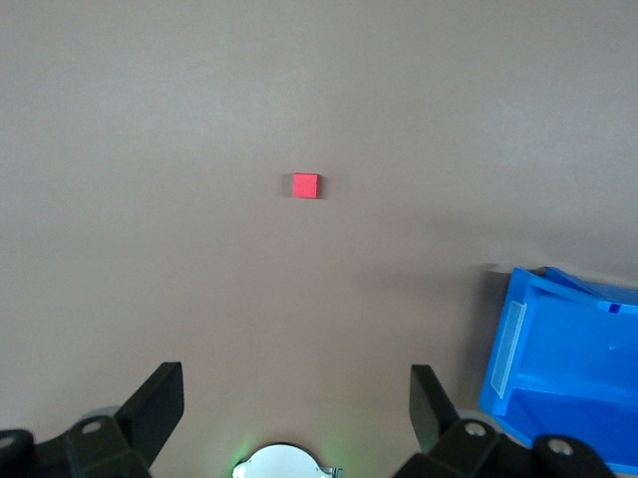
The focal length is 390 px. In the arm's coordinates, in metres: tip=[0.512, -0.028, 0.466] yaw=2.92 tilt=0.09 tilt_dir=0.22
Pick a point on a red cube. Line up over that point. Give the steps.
Red cube: at (306, 185)
Where the gripper would land: (339, 246)
Error right in the picture ≈ -0.047 m
Error up in the picture ≈ 0.094 m
Picture right, in the arm's axes = (cos(yaw), sin(yaw)) = (cos(2.92), sin(2.92)) = (-0.976, 0.220)
Picture up, in the arm's axes = (-sin(yaw), cos(yaw)) = (-0.220, -0.976)
Move = error right · picture right + error up · picture up = -0.047 · (-0.976, 0.220) + 0.094 · (-0.220, -0.976) = (0.025, -0.102) m
New position = tip + move = (0.512, -0.028) + (0.025, -0.102) = (0.537, -0.130) m
Distance to move = √(0.025² + (-0.102)²) = 0.105 m
Lined up before moving (within 0.02 m)? 0.105 ≥ 0.02, so no
